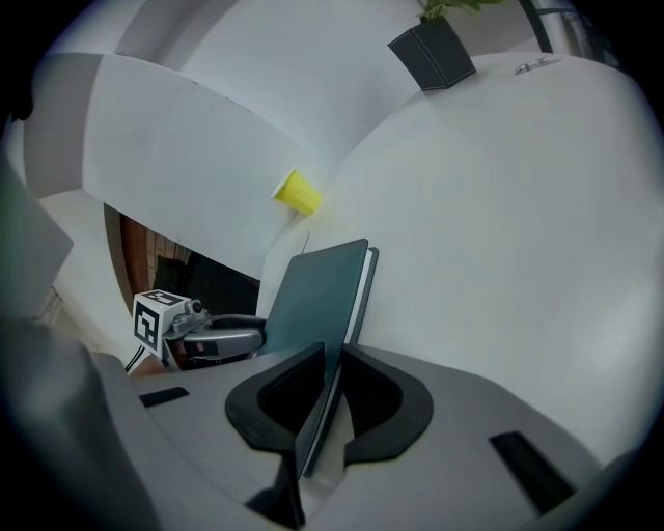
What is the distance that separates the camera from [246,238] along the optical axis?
394 millimetres

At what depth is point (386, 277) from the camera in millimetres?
116

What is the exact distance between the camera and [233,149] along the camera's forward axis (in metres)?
0.241

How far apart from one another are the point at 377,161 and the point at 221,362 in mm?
363

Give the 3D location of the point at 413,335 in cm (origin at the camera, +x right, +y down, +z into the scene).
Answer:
(4.8, 4.1, 8.4)

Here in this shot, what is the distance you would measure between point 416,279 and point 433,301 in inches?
0.74

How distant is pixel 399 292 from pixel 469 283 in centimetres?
4.4

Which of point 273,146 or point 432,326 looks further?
point 273,146

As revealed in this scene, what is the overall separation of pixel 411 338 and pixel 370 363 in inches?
1.13

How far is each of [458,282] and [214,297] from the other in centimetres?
71.4

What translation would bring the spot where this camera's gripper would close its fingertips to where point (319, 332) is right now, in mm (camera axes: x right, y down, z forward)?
(-6, 2, 20)

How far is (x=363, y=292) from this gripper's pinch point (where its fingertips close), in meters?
0.048

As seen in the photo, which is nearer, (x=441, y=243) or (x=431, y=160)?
(x=441, y=243)

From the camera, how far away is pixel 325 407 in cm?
9.9

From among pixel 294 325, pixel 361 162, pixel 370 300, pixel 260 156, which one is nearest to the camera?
pixel 370 300

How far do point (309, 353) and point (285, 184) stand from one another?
24.6 cm

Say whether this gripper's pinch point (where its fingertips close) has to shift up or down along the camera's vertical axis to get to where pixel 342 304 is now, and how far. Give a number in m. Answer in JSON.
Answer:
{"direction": "up", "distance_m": 0.023}

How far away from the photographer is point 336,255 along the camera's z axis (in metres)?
0.144

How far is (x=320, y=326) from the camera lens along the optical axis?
128 mm

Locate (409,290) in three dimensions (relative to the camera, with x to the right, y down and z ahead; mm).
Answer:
(51, 16, 98)

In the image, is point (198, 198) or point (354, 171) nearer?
point (354, 171)

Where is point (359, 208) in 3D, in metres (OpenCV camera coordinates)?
(0.031, -0.070, 0.180)

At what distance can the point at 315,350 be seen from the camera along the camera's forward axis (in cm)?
9.8

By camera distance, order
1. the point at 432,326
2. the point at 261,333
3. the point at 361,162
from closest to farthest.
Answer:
the point at 432,326 < the point at 261,333 < the point at 361,162

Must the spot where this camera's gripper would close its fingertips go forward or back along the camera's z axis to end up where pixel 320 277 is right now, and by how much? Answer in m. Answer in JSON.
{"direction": "forward", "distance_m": 0.041}

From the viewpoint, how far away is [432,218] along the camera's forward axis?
0.342ft

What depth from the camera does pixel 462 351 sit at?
0.198 ft
